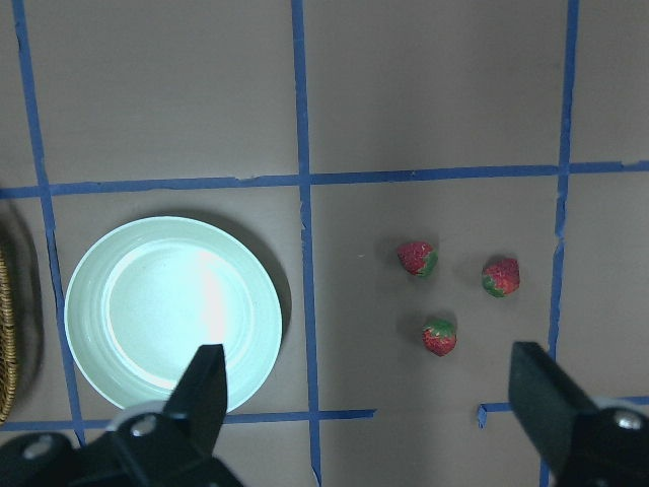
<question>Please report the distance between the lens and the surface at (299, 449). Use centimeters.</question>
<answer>~49 centimeters</answer>
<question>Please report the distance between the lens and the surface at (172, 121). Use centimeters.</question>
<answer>~42 centimeters</answer>
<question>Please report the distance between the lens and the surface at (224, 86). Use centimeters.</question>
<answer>~42 centimeters</answer>
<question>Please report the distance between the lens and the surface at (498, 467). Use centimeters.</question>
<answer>~49 centimeters</answer>
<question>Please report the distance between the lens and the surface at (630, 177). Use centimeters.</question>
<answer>~44 centimeters</answer>
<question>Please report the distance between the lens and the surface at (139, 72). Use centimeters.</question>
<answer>~41 centimeters</answer>
